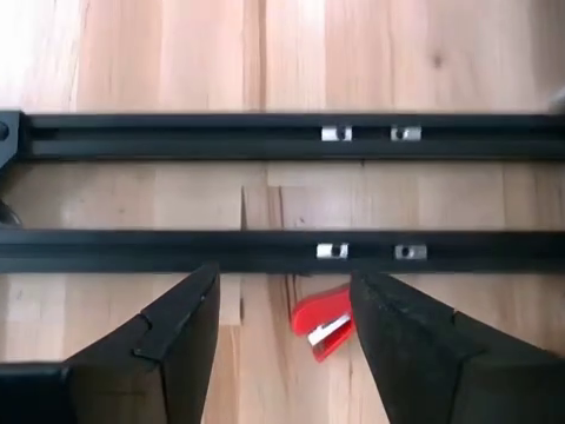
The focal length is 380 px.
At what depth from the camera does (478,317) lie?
0.199 metres

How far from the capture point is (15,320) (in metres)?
0.180

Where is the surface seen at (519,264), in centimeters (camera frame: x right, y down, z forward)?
(10.8, 2.4, 18.2)

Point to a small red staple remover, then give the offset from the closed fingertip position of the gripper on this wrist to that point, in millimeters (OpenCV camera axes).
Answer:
(323,323), offset (16, 33, 67)

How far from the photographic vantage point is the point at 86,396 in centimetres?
3.6

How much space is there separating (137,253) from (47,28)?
13.3 cm

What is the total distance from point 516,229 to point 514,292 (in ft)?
0.106

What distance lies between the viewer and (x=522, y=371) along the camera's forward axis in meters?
0.049

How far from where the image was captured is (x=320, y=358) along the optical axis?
6.91 inches

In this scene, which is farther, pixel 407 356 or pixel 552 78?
pixel 552 78

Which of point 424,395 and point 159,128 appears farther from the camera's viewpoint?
point 159,128

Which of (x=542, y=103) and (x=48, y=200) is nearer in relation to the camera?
(x=48, y=200)

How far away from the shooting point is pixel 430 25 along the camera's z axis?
8.13 inches

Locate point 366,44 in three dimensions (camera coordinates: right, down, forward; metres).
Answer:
(0.044, -0.088, 0.203)

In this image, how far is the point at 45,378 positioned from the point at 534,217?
22.7cm

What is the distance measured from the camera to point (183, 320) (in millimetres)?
69

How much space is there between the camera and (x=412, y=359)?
7.4 cm

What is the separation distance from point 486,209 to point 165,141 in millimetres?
164
